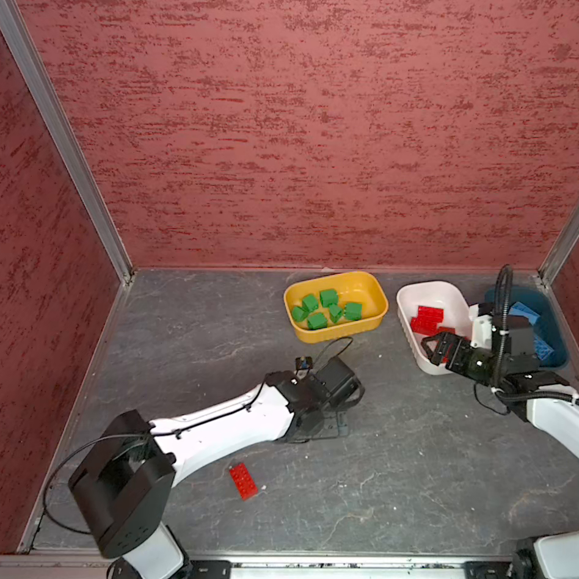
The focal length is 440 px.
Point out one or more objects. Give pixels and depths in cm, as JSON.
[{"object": "red lego brick long", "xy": [246, 486], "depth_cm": 85.3}]
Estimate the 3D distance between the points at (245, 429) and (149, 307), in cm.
74.2
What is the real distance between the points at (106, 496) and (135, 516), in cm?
4.3
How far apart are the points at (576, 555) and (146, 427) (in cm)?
56.3
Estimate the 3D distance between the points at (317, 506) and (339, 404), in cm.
27.7
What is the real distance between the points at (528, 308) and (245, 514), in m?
0.826
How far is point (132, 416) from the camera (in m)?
0.478
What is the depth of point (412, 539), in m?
0.813
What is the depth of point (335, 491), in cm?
86.3
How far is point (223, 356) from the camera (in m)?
1.061
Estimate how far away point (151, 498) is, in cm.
44.2
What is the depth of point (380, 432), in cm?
94.4
